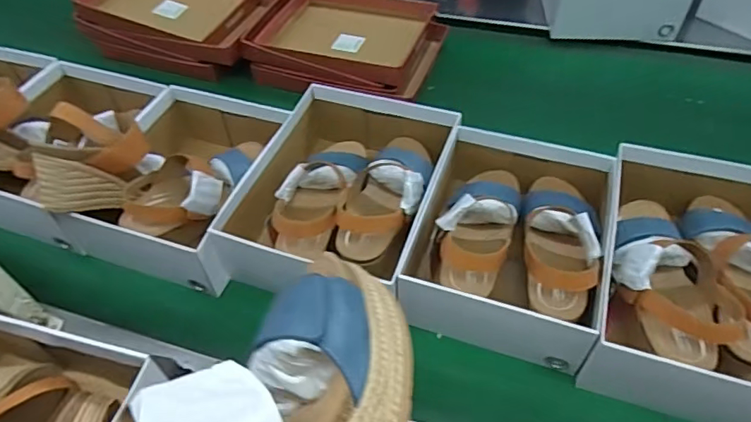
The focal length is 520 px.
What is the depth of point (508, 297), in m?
0.596
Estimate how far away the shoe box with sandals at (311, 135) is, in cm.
71.4
